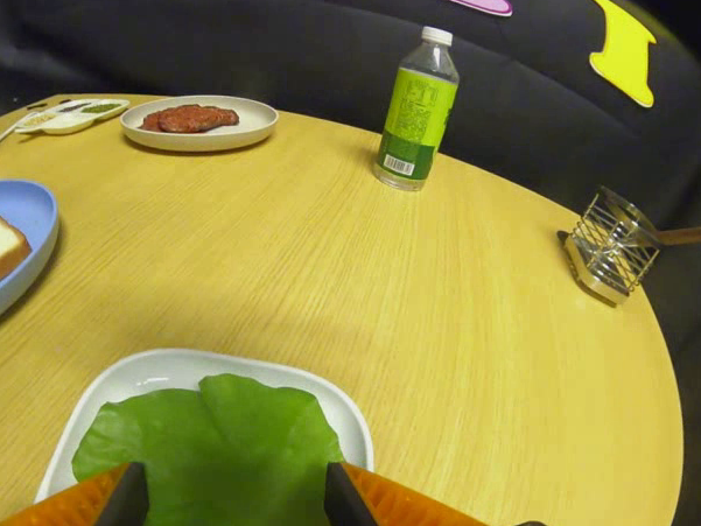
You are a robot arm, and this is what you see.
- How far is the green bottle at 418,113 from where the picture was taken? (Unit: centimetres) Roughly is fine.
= 35
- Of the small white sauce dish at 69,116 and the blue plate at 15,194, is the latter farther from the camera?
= No.
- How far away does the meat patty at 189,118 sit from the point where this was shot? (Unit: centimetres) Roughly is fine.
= 41
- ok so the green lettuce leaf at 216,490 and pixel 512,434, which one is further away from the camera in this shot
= pixel 512,434
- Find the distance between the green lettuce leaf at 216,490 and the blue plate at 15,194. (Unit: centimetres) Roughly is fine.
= 30
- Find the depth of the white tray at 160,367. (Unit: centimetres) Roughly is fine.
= 17
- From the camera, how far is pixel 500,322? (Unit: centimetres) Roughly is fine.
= 27
